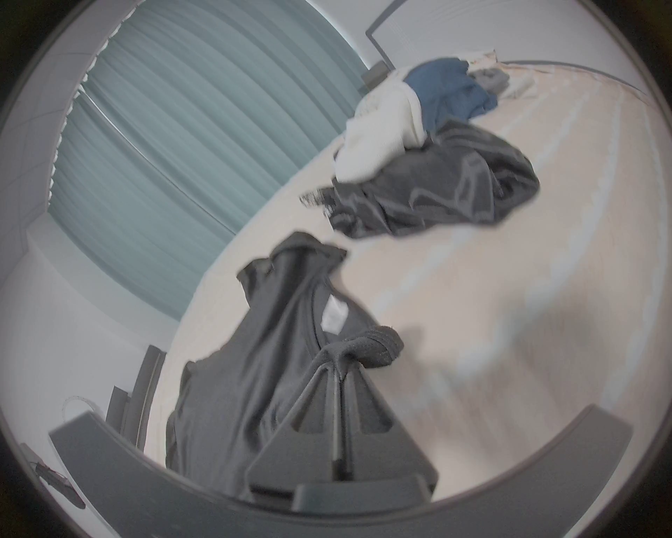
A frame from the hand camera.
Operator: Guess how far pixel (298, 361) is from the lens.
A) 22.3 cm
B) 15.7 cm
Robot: B
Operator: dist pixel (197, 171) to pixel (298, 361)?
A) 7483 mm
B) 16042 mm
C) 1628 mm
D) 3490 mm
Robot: C
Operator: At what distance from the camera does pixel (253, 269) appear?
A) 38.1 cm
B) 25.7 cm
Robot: B
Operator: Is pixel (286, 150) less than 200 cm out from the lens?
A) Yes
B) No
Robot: A
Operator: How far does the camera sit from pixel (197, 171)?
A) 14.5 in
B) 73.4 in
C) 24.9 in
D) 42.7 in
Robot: D
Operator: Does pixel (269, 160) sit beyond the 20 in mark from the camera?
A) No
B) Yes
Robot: B
